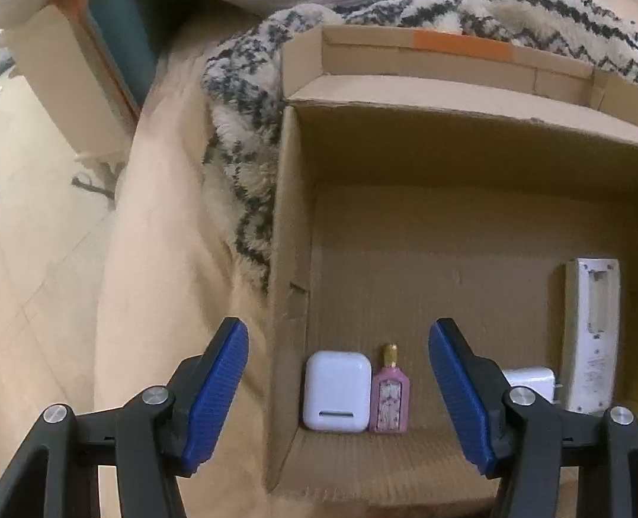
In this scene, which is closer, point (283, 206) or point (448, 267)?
point (283, 206)

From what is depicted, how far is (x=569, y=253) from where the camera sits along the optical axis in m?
0.237

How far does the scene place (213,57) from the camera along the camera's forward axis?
0.372 m

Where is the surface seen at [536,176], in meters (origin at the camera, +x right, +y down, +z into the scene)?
(0.147, -0.054, 0.211)

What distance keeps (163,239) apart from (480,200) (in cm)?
26.4

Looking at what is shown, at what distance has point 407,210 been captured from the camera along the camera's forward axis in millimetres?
253

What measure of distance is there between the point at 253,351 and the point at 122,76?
0.375m

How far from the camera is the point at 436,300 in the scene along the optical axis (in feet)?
0.795

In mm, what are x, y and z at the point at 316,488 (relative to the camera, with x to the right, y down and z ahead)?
(-3, 106, 144)

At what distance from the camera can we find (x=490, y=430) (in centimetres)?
6.7

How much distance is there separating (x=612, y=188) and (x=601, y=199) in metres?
0.026

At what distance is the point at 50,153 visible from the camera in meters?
1.045

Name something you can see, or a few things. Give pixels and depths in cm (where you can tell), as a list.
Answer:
- white remote (592, 334): 21.0 cm
- white plug charger (531, 382)
- white earbud case (335, 391): 22.1 cm
- small pink perfume bottle (390, 392): 22.5 cm
- black-and-cream patterned fleece blanket (550, 3): 28.4 cm
- cluttered floor (17, 251)

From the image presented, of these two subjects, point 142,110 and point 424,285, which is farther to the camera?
point 142,110

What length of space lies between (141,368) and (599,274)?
357 millimetres

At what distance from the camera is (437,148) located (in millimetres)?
192

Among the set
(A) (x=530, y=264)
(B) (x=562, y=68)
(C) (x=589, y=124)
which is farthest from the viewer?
(B) (x=562, y=68)

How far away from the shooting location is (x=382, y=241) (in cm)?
25.2
